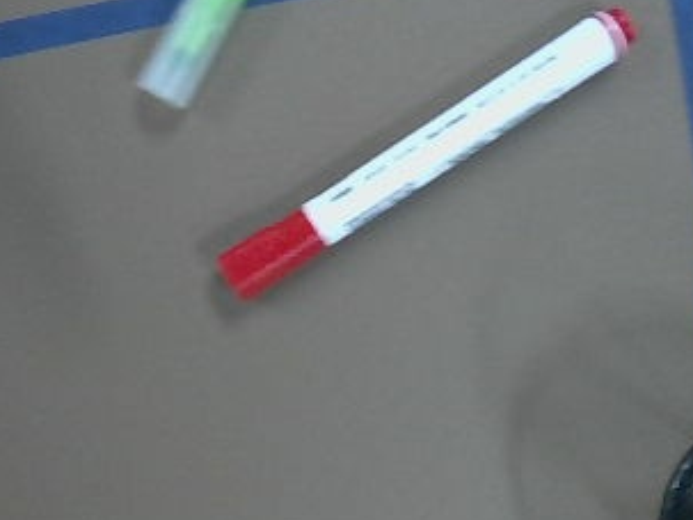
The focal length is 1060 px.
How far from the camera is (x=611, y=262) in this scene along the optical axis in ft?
1.11

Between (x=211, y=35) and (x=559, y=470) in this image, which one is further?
(x=559, y=470)

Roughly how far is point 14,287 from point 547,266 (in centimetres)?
16.5

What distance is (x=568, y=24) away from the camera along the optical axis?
335mm

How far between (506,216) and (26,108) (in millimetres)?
149

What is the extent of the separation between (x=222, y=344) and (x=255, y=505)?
2.05 inches

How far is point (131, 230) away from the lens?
1.072ft

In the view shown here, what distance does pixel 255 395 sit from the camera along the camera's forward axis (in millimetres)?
332

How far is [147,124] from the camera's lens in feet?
1.07

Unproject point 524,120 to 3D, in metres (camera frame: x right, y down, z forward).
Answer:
(0.056, -0.044, 0.334)

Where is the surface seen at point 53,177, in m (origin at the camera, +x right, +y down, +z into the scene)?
(-0.087, -0.024, 0.324)

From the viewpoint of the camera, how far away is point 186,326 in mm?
330

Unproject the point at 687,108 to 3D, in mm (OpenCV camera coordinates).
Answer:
(109, -48, 340)

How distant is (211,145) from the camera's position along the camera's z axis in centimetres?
32.8

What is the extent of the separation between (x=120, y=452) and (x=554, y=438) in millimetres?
138

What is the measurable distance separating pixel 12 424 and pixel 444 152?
0.509 feet

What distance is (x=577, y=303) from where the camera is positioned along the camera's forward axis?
0.34 m

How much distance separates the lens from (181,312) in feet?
1.08

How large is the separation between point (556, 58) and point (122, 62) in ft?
0.43
